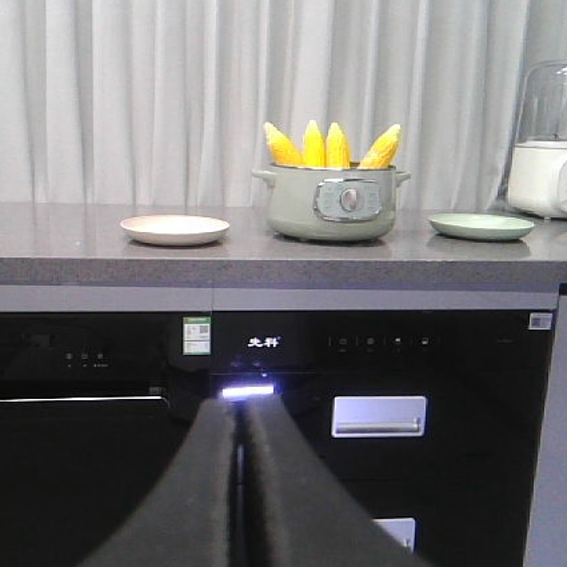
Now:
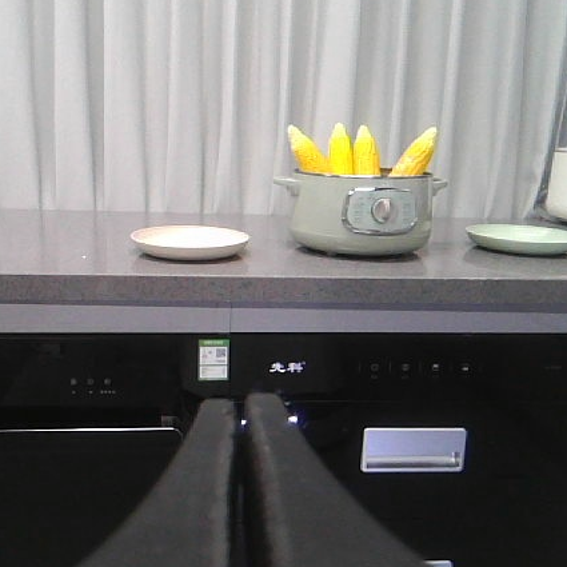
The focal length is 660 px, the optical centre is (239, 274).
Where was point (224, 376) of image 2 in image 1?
[207, 351]
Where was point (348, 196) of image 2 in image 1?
[319, 187]
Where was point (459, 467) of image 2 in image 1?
[420, 432]
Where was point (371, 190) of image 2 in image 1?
[340, 181]
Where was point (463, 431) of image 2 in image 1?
[423, 399]
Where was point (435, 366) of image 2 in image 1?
[397, 340]
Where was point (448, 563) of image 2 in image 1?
[412, 521]
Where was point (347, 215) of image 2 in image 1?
[318, 204]
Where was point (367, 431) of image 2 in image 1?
[337, 400]
